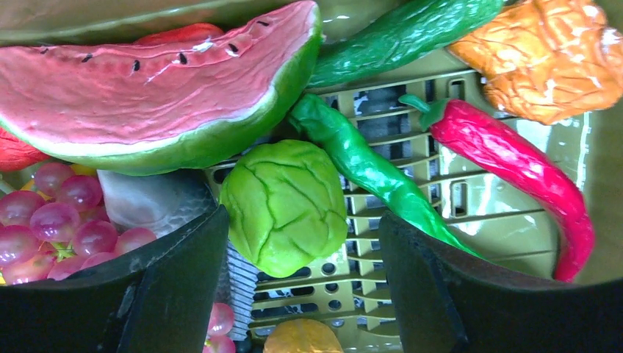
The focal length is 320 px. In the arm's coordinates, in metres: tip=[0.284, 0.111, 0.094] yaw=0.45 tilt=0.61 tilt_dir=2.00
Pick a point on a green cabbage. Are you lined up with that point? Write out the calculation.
Green cabbage: at (283, 206)
Where the gripper would land if lowered straight down: (301, 219)
Error right in the picture ≈ -0.008 m
Error up in the picture ≈ 0.009 m
Picture right, in the arm's axes = (cos(yaw), sin(yaw)) = (cos(0.45), sin(0.45)) = (0.900, 0.435)
Picture up, in the arm's axes = (-sin(yaw), cos(yaw)) = (-0.435, 0.900)
Move = error right · picture right + error up · picture up = -0.008 · (0.900, 0.435) + 0.009 · (-0.435, 0.900) = (-0.011, 0.005) m
Target = tip + move = (0.284, 0.111) + (-0.011, 0.005) = (0.273, 0.116) m
Distance to move = √((-0.011)² + 0.005²) = 0.012 m
Lined up (within 0.02 m)? 0.012 < 0.02, so yes
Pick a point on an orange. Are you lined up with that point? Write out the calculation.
Orange: at (304, 338)
Where the gripper would land if lowered straight down: (301, 219)
Error right in the picture ≈ 0.001 m
Error up in the picture ≈ -0.093 m
Picture right, in the arm's axes = (cos(yaw), sin(yaw)) = (cos(0.45), sin(0.45)) = (0.900, 0.435)
Picture up, in the arm's axes = (-sin(yaw), cos(yaw)) = (-0.435, 0.900)
Move = error right · picture right + error up · picture up = 0.001 · (0.900, 0.435) + (-0.093) · (-0.435, 0.900) = (0.041, -0.083) m
Target = tip + move = (0.284, 0.111) + (0.041, -0.083) = (0.325, 0.028) m
Distance to move = √(0.041² + (-0.083)²) = 0.093 m
Lined up (within 0.02 m)? 0.093 ≥ 0.02, so no
